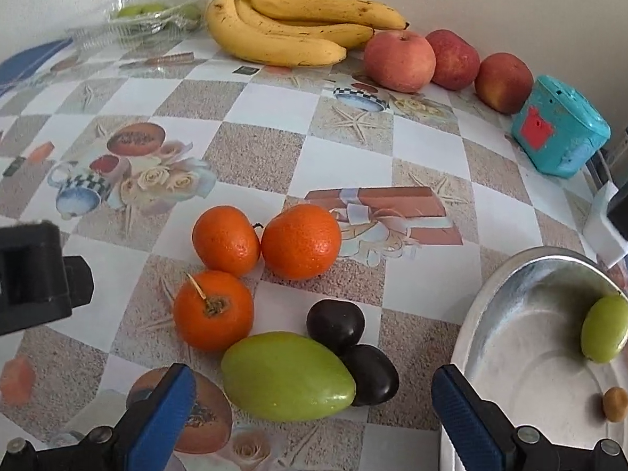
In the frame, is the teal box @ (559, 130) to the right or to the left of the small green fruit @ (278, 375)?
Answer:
Right.
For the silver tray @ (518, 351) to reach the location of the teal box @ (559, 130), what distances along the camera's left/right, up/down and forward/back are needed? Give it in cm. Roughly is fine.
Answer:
11 cm right; 18 cm up; 5 cm forward.
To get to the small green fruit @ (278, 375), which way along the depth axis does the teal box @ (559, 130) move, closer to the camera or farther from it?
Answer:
Closer.
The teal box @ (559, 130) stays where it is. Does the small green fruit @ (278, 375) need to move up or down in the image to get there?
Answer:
Up.
